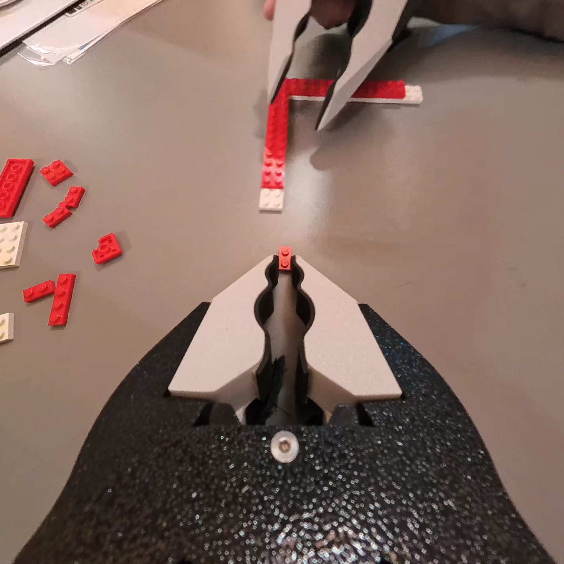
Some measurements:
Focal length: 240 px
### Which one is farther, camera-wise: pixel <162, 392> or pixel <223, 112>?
Pixel <223, 112>

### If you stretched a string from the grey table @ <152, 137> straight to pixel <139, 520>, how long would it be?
Approx. 23.1 centimeters

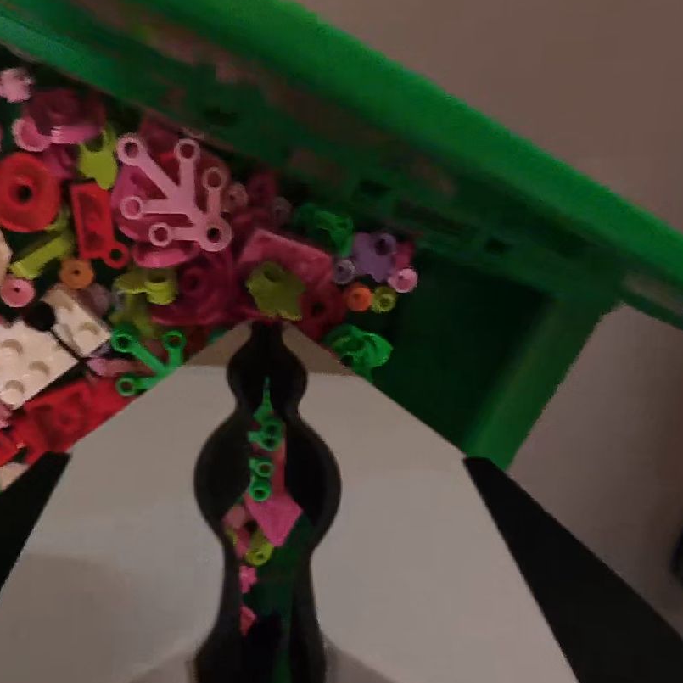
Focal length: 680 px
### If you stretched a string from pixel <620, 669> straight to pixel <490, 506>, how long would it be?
Approx. 2.4 centimeters

